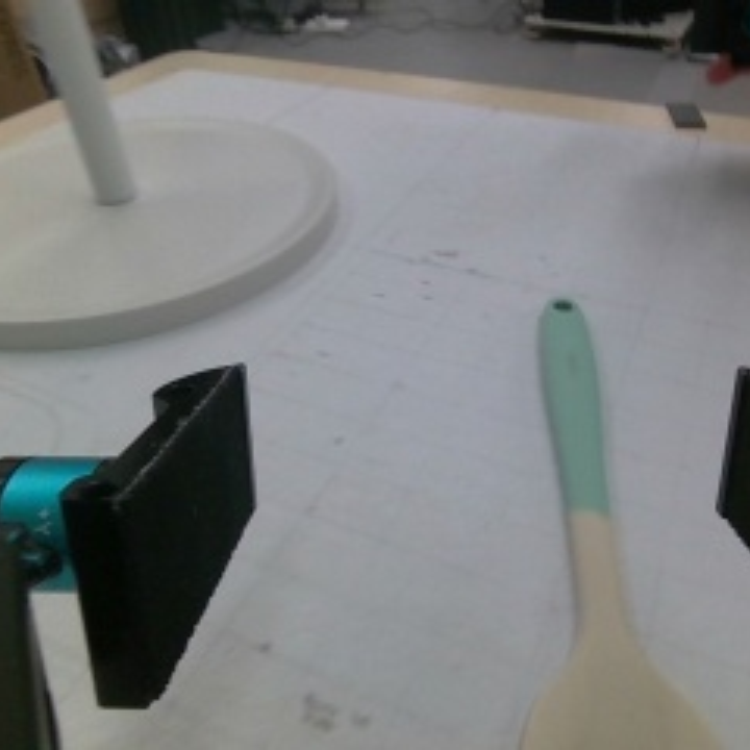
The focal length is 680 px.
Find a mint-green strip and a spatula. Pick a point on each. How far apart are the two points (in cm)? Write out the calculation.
Mint-green strip: at (570, 389), depth ≈ 22.2 cm
Spatula: at (607, 707), depth ≈ 15.0 cm
Difference in the image plane ≈ 7.0 cm
Depth difference = 22.2 - 15.0 = 7.2 cm
Straight-line distance = √(difference in the image plane² + depth difference²) = √(7.0² + 7.2²) = 10.0 cm
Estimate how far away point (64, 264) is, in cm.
27.6
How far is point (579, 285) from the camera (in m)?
0.281
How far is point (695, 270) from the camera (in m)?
0.290
